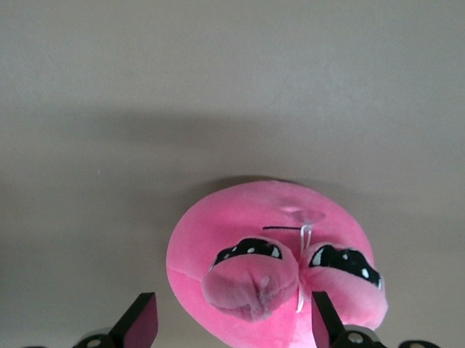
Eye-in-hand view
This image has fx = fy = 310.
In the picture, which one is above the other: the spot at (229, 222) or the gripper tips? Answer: the spot at (229, 222)
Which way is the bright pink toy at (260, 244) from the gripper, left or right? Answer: right
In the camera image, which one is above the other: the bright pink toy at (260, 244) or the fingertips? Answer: the bright pink toy at (260, 244)
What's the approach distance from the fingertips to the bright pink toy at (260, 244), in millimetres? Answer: 47
